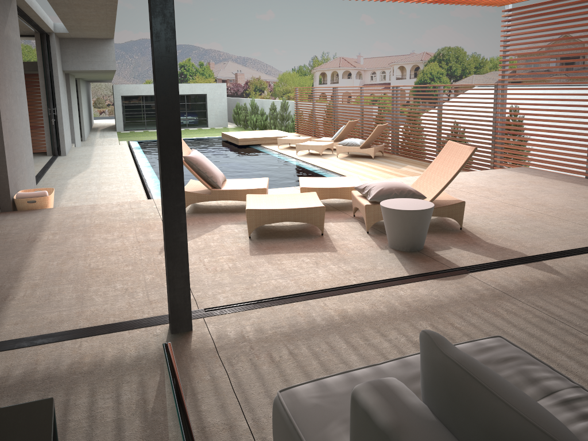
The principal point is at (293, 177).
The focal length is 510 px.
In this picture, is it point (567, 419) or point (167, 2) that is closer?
point (567, 419)

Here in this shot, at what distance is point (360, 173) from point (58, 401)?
839cm

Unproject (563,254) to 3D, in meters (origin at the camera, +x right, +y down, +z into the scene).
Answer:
(2.25, 0.64, 4.25)

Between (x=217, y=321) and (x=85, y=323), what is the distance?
834mm

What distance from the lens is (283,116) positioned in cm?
2323

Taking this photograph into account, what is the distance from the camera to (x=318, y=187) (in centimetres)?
589

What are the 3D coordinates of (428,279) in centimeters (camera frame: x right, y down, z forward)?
(99, 75, 374)

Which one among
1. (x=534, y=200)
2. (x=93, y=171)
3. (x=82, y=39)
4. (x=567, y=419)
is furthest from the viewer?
(x=82, y=39)

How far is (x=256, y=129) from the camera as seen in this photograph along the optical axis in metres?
30.1

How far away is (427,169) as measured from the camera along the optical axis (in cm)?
564

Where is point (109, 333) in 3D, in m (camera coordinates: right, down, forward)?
(-1.09, 0.92, 3.01)

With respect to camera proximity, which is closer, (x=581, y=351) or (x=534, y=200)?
(x=581, y=351)

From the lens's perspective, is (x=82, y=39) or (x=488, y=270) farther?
(x=82, y=39)

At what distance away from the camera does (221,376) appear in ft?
8.32

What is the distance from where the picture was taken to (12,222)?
5.69m

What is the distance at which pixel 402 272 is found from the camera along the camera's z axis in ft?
13.0

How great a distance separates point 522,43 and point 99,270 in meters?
7.73

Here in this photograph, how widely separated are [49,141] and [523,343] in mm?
13602

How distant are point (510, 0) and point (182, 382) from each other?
26.9 ft

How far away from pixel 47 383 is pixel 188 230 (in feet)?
9.14

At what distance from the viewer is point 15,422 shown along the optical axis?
70 cm

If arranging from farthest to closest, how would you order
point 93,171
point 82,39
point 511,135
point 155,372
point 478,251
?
point 82,39, point 93,171, point 511,135, point 478,251, point 155,372

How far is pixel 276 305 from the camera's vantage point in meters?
3.35
